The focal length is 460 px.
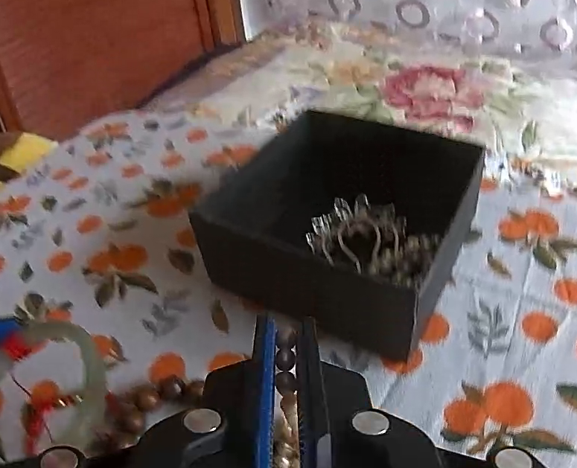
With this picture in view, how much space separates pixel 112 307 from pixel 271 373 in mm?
205

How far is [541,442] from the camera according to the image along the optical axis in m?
0.173

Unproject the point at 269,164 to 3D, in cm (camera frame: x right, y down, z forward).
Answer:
(-1.2, -4.4, 28.6)

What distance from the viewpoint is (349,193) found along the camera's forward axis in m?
0.319

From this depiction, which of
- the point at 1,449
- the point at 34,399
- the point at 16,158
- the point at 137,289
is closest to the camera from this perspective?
the point at 1,449

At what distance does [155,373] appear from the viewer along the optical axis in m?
0.231

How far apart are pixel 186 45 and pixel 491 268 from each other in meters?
1.221

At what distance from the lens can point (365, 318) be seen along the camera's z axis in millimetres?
208

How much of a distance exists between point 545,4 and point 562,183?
4.362ft

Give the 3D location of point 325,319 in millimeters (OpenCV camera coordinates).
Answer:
(19, 43, 227)

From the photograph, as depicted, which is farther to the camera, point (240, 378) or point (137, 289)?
point (137, 289)

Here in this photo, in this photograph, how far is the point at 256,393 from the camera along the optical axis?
0.087 m

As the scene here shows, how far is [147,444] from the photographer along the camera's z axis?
72mm

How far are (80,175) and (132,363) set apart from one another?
0.756ft

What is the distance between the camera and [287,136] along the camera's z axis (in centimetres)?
29.7

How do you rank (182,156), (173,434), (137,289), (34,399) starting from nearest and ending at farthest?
(173,434) < (34,399) < (137,289) < (182,156)

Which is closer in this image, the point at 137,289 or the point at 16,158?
the point at 137,289

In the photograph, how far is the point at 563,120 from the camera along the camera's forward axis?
880mm

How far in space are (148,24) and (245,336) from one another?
110.2 cm

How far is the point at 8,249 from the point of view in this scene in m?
0.326

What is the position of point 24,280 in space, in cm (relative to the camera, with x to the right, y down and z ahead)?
(-19.3, 3.5, 29.6)

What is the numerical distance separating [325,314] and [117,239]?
17.5 centimetres
